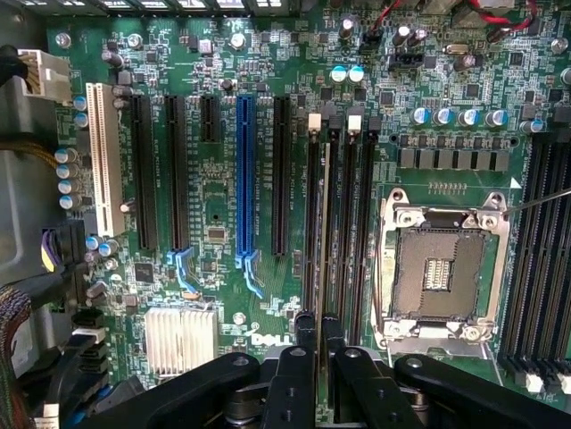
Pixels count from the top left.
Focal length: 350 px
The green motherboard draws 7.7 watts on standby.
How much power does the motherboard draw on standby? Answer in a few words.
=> 7.7 watts
Tell me the distance from the camera to the open CPU socket at pixel (442, 267).
=> About 209 millimetres.
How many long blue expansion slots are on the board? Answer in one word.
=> One
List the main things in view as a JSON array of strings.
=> ["green motherboard", "CPU socket", "silver finned heatsink", "memory slots", "expansion slots", "capacitors", "cables", "black gripper"]
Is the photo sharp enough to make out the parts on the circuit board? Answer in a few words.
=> Yes, fairly sharp
Along the viewing direction, how far away is the silver heatsink at pixel (180, 339)?
=> About 222 millimetres.
Please report the distance between the lens and point (46, 40).
=> About 198 millimetres.
